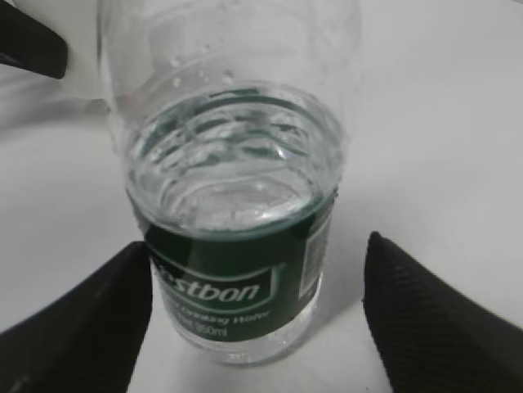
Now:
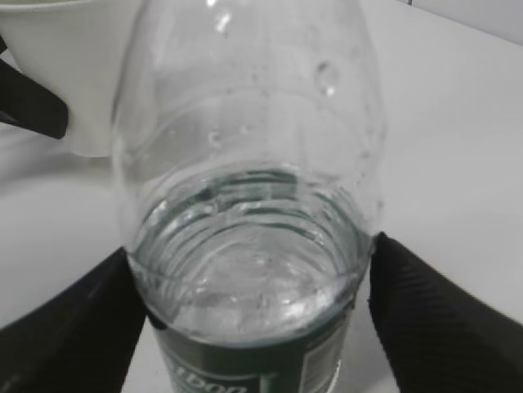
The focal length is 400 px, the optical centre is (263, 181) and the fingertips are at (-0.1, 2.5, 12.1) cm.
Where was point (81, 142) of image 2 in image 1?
[81, 84]
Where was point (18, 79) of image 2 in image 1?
[16, 15]
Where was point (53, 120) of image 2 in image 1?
[53, 60]
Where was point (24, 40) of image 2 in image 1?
out of view
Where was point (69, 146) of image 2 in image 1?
[67, 90]
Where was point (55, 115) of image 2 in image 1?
[54, 55]
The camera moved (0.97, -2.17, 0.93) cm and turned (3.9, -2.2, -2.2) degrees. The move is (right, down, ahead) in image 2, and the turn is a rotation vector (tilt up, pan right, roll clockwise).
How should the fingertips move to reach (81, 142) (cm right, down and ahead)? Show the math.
Match in image 1: (81, 84)
Lens distortion: small
Corrected for the turn = (81, 84) rotated by (-3.9, 2.2, 2.2) degrees = (105, 107)
Disparity in y = 107 - 142 = -35 px
Pixels from centre = 107 - 181 = -74 px
Depth = (focal length * move down - pixels from centre * move ahead) / disparity = (400 * (-2.17) - (-74) * 0.93) / (-35) = (-868 - (-68.82)) / (-35) = -799.18 / (-35) = 22.8 cm
Right of the camera = (x - centre x) * depth / focal length = (81 - 263) * 22.8 / 400 = -10.4 cm
Down from the camera = (y - centre y) * depth / focal length = (142 - 181) * 22.8 / 400 = -2.2 cm
Offset = (right, down, depth) - fingertips = (-10.4, -2.2, 22.8) - (-0.1, 2.5, 12.1) = (-10.3, -4.7, 10.7) cm
If I closed now, would that point be between the fingertips? no
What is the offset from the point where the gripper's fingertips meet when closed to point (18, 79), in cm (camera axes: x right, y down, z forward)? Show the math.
Match in image 1: (16, 15)
Lens distortion: small
Corrected for the turn = (16, 15) rotated by (-3.9, 2.2, 2.2) degrees = (48, 41)
Disparity in y = 41 - 79 = -38 px
Pixels from centre = 41 - 181 = -140 px
Depth = (focal length * move down - pixels from centre * move ahead) / disparity = (400 * (-2.17) - (-140) * 0.93) / (-38) = (-868 - (-130.2)) / (-38) = -737.8 / (-38) = 19.4 cm
Right of the camera = (x - centre x) * depth / focal length = (18 - 263) * 19.4 / 400 = -11.9 cm
Down from the camera = (y - centre y) * depth / focal length = (79 - 181) * 19.4 / 400 = -4.9 cm
Offset = (right, down, depth) - fingertips = (-11.9, -4.9, 19.4) - (-0.1, 2.5, 12.1) = (-11.8, -7.4, 7.3) cm
If I closed now, would that point be between the fingertips? no
